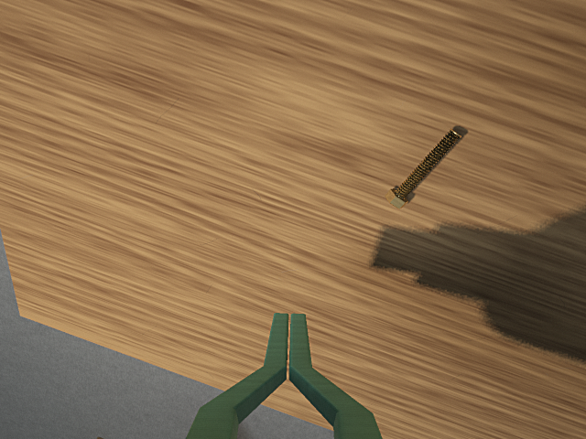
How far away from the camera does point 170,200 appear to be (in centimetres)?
18.9

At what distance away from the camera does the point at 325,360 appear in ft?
0.755

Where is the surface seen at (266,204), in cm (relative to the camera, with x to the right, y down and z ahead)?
(-1.4, -0.8, 17.9)

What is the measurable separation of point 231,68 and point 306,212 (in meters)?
0.078

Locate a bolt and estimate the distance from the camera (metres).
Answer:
(421, 170), 0.147 metres

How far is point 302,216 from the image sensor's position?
0.583 ft

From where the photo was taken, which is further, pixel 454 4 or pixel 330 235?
pixel 330 235

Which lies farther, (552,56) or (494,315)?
(494,315)

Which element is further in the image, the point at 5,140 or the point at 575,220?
the point at 5,140

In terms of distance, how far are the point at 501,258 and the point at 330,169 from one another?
0.321ft

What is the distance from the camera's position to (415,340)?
0.205 meters

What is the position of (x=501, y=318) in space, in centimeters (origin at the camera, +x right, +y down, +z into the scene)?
(11.7, 5.6, 18.5)

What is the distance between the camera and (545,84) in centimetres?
12.9

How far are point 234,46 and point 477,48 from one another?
9.8 centimetres

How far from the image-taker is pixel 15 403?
6.030ft

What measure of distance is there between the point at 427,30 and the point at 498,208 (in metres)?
0.086

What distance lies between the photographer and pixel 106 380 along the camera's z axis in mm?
1528

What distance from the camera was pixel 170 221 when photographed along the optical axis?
19.7 centimetres
